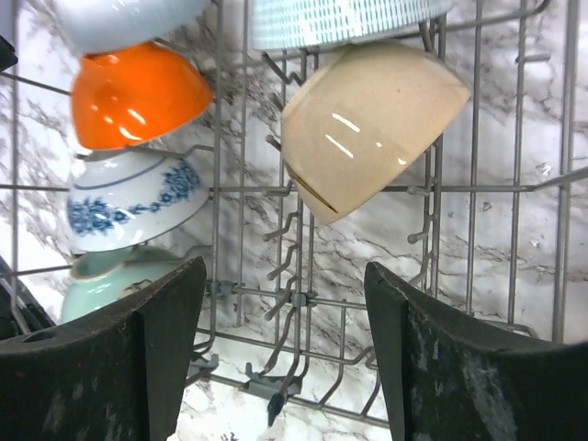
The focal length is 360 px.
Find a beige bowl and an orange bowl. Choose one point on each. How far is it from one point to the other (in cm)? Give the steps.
Beige bowl: at (372, 109), depth ≈ 16.8 cm
Orange bowl: at (141, 91), depth ≈ 26.0 cm
Difference in the image plane ≈ 15.4 cm
Depth difference = 26.0 - 16.8 = 9.2 cm
Straight-line distance = √(difference in the image plane² + depth difference²) = √(15.4² + 9.2²) = 17.9 cm
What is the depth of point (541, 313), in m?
0.256
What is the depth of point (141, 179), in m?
0.264
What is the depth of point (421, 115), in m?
0.165
